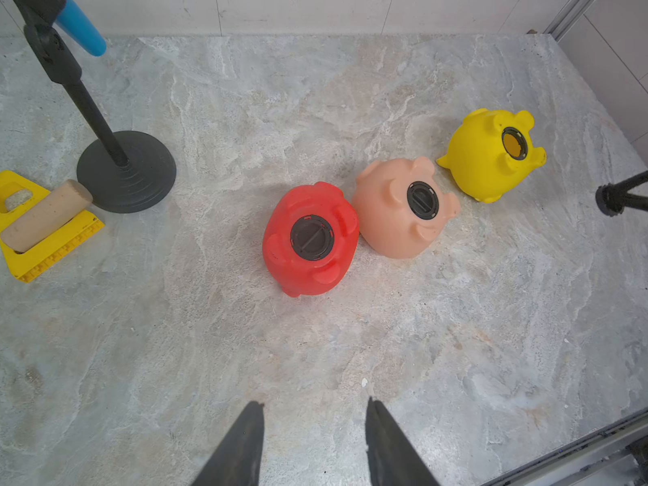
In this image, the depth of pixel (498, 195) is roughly 42.5 cm.
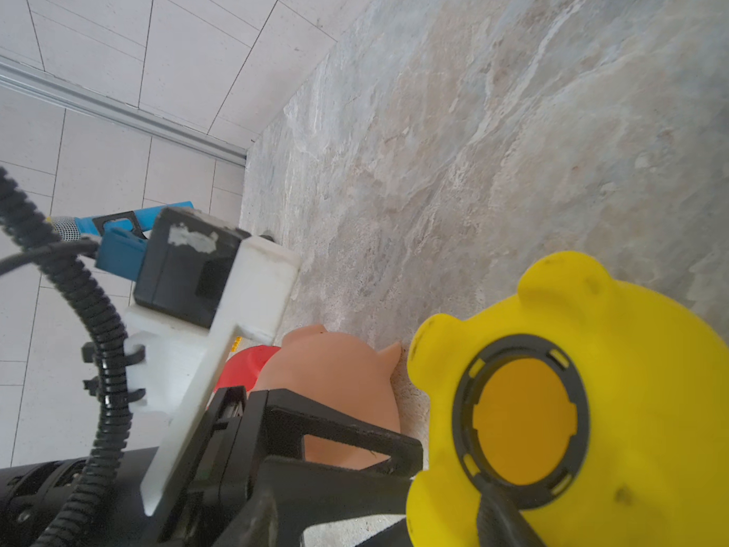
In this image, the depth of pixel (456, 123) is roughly 27.5 cm.
